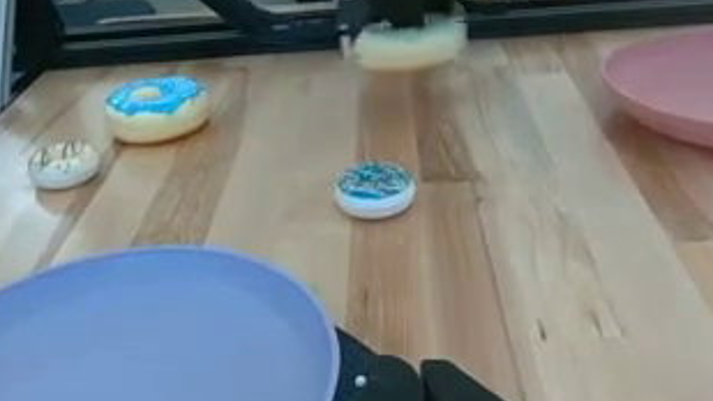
### Which is the more distant of pixel column 651, row 238 and pixel column 222, row 81?
Pixel column 222, row 81.

### How far away does pixel column 538, row 238 sit from the point where this was shot? A rough figure will do.
16 inches.

### Depth comparison between pixel column 215, row 261 and pixel column 707, row 58: which is farther?
Pixel column 707, row 58.

### Pixel column 81, row 309 — depth? A rough figure will do.
14 inches.

### How far is pixel column 707, row 58 to pixel column 81, row 309? A rough figure will do.
20 inches.

### What's the z-distance of pixel column 303, row 118 from the camera? A rough figure will do.
23 inches.

### Please determine how far apart pixel column 538, row 238 and pixel column 215, row 261 are. A rough figure will do.
7 inches.

